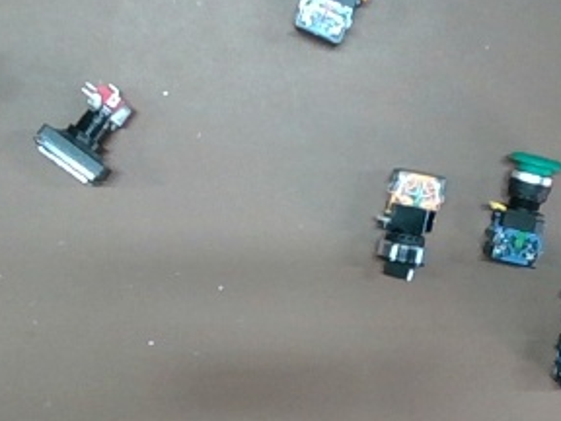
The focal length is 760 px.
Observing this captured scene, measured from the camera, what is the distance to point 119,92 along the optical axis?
1.777ft

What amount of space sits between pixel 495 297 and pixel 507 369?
0.191 feet

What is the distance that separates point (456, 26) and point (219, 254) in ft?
0.770

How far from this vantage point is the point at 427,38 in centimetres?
54.0

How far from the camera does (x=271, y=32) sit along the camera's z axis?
539mm

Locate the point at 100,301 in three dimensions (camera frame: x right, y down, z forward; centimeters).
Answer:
(-13.4, 6.8, 55.9)

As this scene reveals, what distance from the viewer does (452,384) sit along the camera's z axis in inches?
22.41

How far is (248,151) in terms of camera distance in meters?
0.548

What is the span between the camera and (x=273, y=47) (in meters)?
0.540

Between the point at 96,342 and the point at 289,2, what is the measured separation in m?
0.284

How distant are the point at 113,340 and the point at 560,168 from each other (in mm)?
348

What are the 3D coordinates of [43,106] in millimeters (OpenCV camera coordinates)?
(-167, -73, 543)

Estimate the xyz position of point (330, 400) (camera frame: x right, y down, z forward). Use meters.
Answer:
(0.038, 0.146, 0.570)

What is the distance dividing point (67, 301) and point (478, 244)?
308mm

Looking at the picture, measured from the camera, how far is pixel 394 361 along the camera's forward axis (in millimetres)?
567

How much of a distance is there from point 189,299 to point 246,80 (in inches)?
6.45

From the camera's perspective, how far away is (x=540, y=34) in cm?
54.0

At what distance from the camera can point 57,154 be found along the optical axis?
1.703ft
